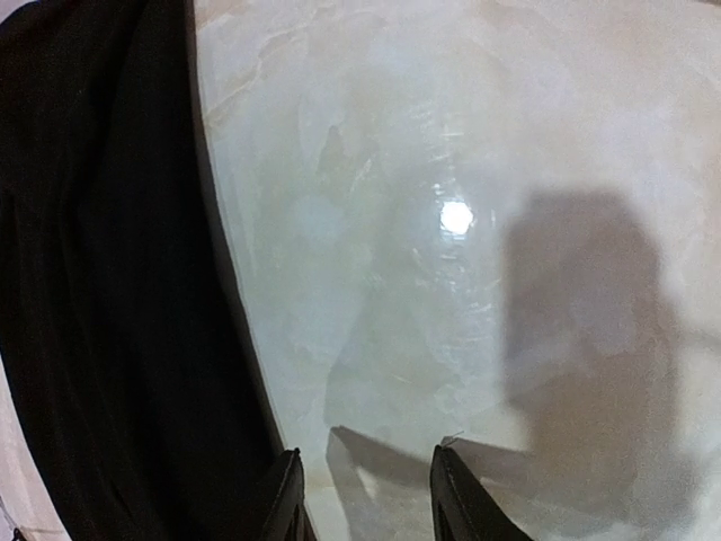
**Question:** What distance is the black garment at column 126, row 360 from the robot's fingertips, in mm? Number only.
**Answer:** 99

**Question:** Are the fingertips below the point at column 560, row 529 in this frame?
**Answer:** no

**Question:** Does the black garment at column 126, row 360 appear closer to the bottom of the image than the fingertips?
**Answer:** no

